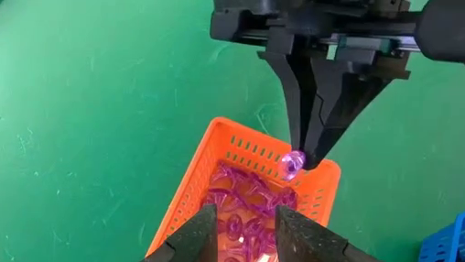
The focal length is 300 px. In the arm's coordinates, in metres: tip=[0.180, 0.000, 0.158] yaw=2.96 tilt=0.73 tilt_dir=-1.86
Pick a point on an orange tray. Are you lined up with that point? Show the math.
Orange tray: at (232, 144)
Going straight down, the gripper lands at: (214, 256)
Gap right in the image ≈ 0.012 m
Gap up in the image ≈ 0.093 m
Image right, in the arm's axes = (cos(yaw), sin(yaw)) = (cos(2.96), sin(2.96)) = (-0.984, 0.181)
Image up, in the arm's axes = (-sin(yaw), cos(yaw)) = (-0.181, -0.984)
Move = gap right × image right + gap up × image up = 0.012 × (-0.984, 0.181) + 0.093 × (-0.181, -0.984) = (-0.029, -0.089) m
Target = tip + move = (0.180, 0.000) + (-0.029, -0.089) = (0.151, -0.089) m
Distance to move = √((-0.029)² + (-0.089)²) = 0.094 m
Lined up (within 0.02 m)? 0.094 ≥ 0.02, so no
